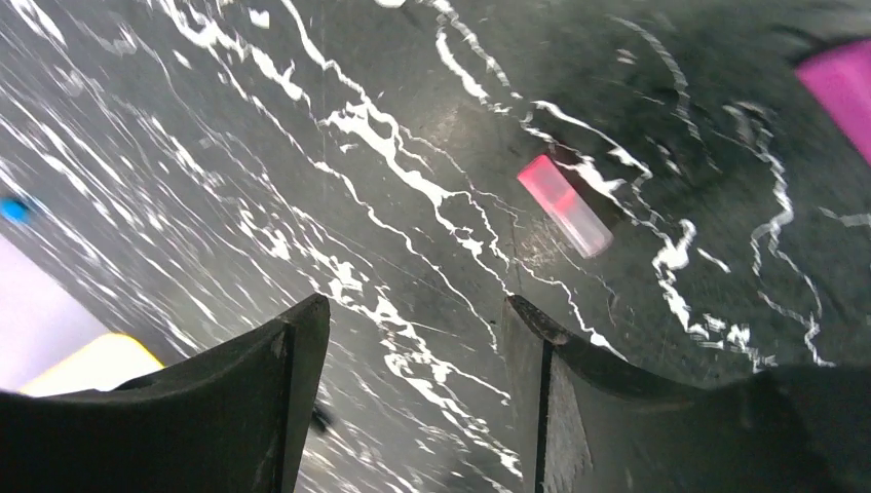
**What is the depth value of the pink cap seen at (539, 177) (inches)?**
6.1 inches

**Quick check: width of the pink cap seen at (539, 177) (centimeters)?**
1.2 centimeters

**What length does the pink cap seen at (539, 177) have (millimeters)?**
40 millimeters

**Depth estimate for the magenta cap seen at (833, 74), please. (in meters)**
0.101 meters

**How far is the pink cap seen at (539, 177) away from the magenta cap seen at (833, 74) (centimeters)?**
7.8 centimeters

